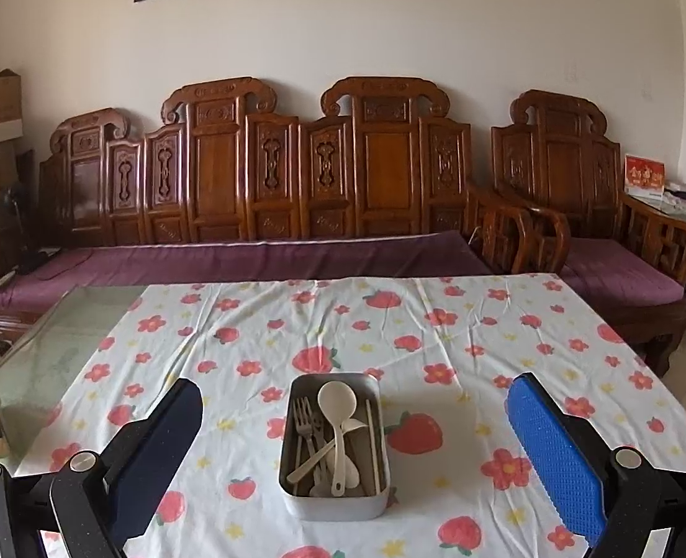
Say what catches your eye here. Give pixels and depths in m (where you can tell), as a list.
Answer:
- flowered tablecloth [481, 335]: 0.694 m
- cream spoon [336, 403]: 0.505 m
- glass tabletop [46, 366]
- grey metal box [335, 503]: 0.349 m

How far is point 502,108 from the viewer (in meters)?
1.421

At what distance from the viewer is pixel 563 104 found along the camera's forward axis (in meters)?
1.357

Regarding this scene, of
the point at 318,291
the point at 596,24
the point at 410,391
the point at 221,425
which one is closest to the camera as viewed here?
the point at 221,425

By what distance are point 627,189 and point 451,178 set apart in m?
0.934

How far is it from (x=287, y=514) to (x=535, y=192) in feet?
5.064

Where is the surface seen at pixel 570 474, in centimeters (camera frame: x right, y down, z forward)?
(5.3, 4.7, 7.0)

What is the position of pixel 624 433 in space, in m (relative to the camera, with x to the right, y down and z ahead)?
(0.422, 0.236, 0.425)

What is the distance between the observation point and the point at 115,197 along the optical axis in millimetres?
1503

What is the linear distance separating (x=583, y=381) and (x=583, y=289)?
587 mm

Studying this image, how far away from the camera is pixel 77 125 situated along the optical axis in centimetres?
140.8

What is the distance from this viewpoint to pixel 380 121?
142.6cm

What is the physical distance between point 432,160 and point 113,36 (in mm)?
1587

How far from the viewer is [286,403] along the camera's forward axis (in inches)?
21.76

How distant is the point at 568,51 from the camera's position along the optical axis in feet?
4.208

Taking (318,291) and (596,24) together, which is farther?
(596,24)

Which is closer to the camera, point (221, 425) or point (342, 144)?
point (221, 425)

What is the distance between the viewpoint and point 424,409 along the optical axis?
530 mm
